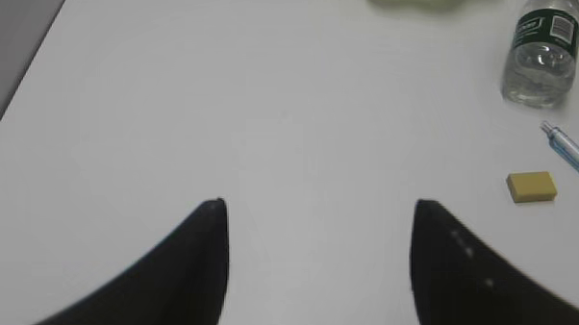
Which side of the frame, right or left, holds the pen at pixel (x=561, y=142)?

Right.

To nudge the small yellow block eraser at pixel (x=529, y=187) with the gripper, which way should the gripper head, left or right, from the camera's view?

Right.

